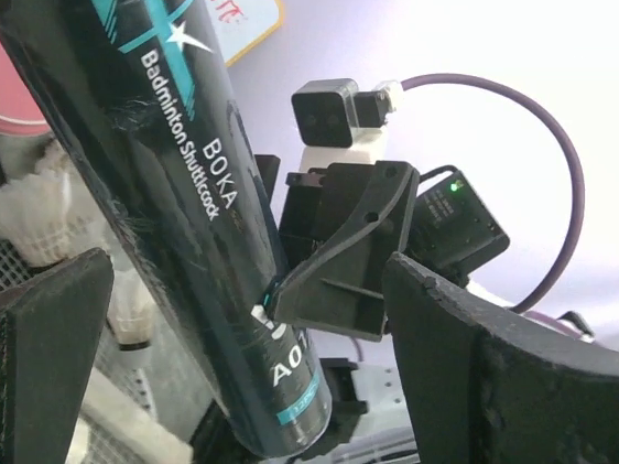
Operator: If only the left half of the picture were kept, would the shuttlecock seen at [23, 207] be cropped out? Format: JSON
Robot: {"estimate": "no"}
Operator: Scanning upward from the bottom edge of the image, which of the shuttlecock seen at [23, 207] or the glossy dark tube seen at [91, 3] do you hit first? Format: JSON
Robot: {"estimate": "the shuttlecock"}
